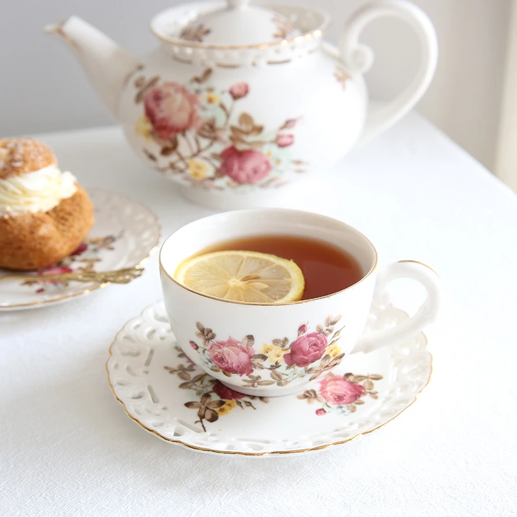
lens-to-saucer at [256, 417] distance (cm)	43.6
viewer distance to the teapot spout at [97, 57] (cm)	65.5
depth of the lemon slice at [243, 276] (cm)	45.9
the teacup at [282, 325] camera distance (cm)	41.9
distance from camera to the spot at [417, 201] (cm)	65.4
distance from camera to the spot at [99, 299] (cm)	54.8
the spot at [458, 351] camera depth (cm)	49.1
